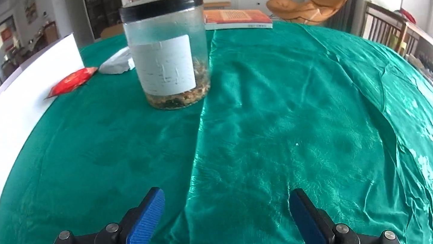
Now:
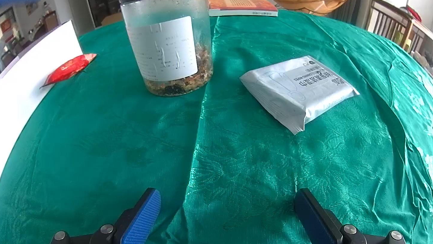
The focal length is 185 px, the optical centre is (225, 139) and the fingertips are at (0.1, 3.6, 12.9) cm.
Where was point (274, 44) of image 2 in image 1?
[269, 56]
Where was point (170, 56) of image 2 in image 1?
[170, 72]
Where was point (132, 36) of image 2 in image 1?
[134, 54]
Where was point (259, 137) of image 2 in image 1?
[254, 147]
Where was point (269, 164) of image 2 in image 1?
[263, 170]
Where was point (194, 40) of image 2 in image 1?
[192, 57]
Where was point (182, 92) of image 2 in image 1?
[182, 106]
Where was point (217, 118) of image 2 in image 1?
[214, 129]
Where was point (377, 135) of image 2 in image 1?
[368, 140]
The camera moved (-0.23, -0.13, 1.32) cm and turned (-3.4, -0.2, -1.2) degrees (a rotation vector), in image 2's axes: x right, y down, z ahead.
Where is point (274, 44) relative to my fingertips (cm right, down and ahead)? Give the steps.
In image 1: (269, 56)
Lens distortion: too large to triangulate
Depth ≈ 27.2 cm
Right of the camera ≈ 8.2 cm
Down from the camera ≈ -15.8 cm
From the fingertips = (right, down, depth) − fingertips = (8.2, -15.8, 27.2) − (0.1, 3.6, 12.9) = (8.1, -19.4, 14.3) cm
If I closed now, would that point be between the fingertips? no
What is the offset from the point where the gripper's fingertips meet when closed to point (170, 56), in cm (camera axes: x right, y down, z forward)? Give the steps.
In image 1: (170, 72)
Lens distortion: too large to triangulate
Depth ≈ 15.6 cm
Right of the camera ≈ -5.1 cm
Down from the camera ≈ -7.8 cm
From the fingertips = (right, down, depth) − fingertips = (-5.1, -7.8, 15.6) − (0.1, 3.6, 12.9) = (-5.2, -11.4, 2.7) cm
If I closed now, would that point be between the fingertips? no
